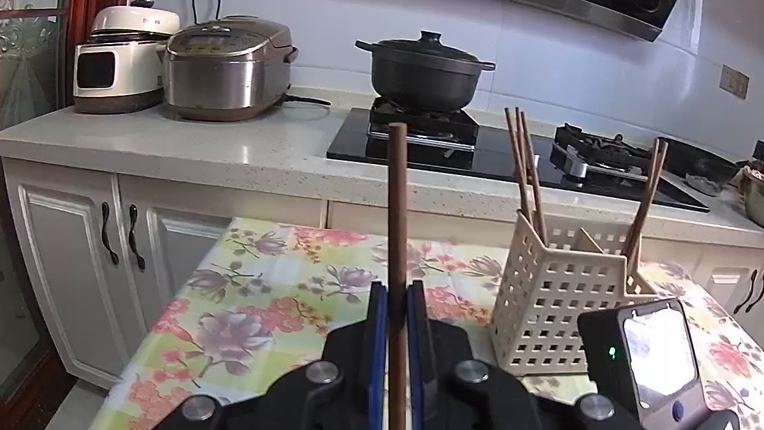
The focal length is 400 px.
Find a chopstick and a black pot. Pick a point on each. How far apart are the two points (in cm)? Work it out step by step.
Chopstick: pixel (397, 215), depth ~ 12.6 cm
Black pot: pixel (422, 74), depth ~ 73.1 cm
Gap across the image ~ 23.9 cm
Depth gap = 73.1 - 12.6 = 60.5 cm
Distance = sqrt(gap across the image**2 + depth gap**2) = sqrt(23.9**2 + 60.5**2) = 65.0 cm
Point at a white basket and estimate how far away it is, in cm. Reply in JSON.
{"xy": [549, 285], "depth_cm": 31.9}
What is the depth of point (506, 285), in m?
0.387
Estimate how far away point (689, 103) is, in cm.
111.6
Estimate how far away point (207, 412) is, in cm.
6.4
